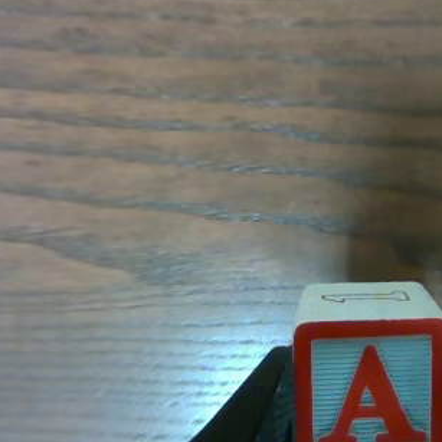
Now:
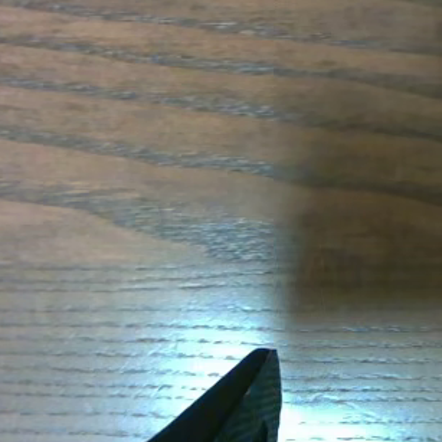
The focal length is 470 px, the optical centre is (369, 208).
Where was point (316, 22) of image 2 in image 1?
[220, 85]
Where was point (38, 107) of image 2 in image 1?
[5, 164]
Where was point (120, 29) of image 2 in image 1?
[67, 99]
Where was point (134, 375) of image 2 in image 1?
[82, 381]
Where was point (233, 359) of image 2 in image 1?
[161, 367]
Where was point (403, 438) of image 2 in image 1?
hidden
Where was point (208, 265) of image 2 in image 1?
[138, 288]
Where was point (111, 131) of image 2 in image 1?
[61, 181]
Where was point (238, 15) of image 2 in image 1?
[158, 82]
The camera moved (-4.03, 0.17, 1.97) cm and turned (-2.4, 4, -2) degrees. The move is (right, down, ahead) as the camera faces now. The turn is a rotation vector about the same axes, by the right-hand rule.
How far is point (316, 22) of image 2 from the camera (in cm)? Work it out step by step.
Match in image 1: (220, 85)
Lens distortion: small
With the camera's turn undone = (220, 85) rotated by (2.4, -4, 2) degrees = (186, 54)
Shift in x = 186 - 316 = -130 px
Pixels from centre = 186 - 369 = -183 px
Depth = (focal length · move right - pixels from centre · move ahead) / shift = (470 · (-4.03) - (-183) · 1.97) / (-130) = (-1894.1 - (-360.51)) / (-130) = -1533.59 / (-130) = 11.8 cm
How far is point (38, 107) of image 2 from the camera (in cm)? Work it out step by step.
Match in image 1: (5, 164)
Lens distortion: too large to triangulate
Estimated depth ≈ 11.8 cm
